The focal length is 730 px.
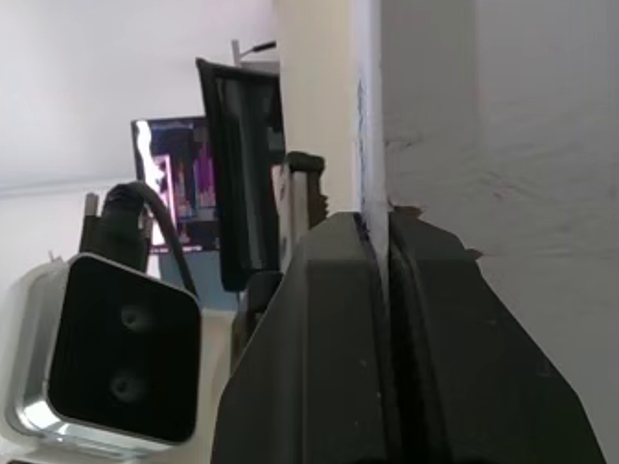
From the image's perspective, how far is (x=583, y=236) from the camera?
0.125m

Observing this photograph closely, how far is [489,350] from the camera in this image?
0.226 feet

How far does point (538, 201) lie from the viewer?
0.124m

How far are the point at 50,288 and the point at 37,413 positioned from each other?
0.098 feet

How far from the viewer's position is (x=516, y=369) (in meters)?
0.068

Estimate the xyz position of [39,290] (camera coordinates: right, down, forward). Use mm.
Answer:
(-67, 14, 181)

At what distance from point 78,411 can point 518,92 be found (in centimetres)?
11.9

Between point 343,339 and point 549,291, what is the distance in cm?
6.5

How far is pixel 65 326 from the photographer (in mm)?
173

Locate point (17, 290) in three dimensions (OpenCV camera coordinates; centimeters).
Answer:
(-7.5, 1.5, 18.6)

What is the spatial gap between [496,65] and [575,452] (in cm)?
7.9

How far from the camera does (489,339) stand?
0.229ft

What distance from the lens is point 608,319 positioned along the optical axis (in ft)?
0.404

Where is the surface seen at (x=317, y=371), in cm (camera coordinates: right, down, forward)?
(0.1, 1.2, 6.7)

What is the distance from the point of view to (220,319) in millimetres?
206

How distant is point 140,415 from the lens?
0.588 ft
